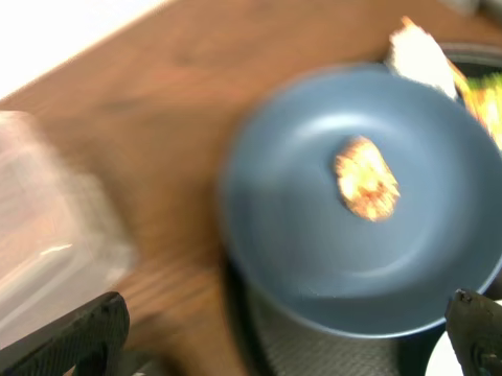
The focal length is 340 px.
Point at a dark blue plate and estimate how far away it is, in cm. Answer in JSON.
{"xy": [363, 277], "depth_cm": 25.7}
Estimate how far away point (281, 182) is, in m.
0.29
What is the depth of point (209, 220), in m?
0.30
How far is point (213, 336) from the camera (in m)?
0.26
